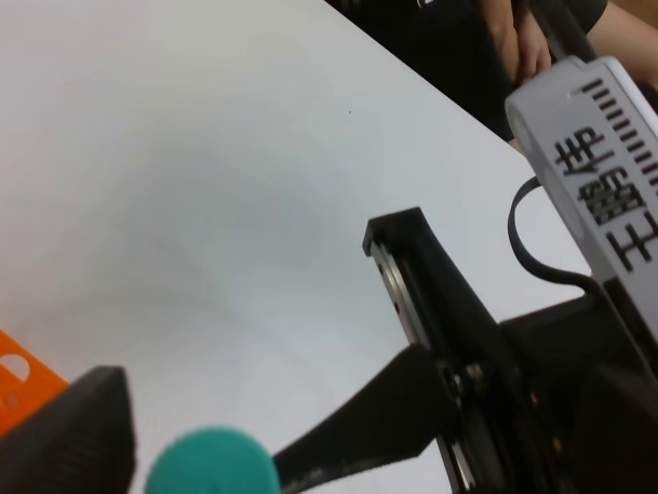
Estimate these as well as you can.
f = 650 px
Question: Quick one: depth of point column 198, row 165 in centimeters? Reply in plain English.
Answer: I'd say 44.5 cm.

Question: What is the depth value of point column 308, row 342 in centimeters? Reply in plain English.
Answer: Around 41.0 cm.

Question: Can you tell if point column 27, row 301 is more than 20 cm away from the camera? Write 1 for yes and 0 for no.
Answer: 1

Question: Say whether point column 518, row 308 is located less than 40 cm from the camera that shot this. Write 1 for yes and 0 for no.
Answer: 0

Question: Ranking point column 219, row 342 and point column 397, row 176 by distance from the camera, which comes out farther? Reply in plain English.
Answer: I think point column 397, row 176.

Question: distance camera point column 134, row 89
Use centimeters. Reply in plain English.
Answer: Point column 134, row 89 sits about 46.1 cm away.

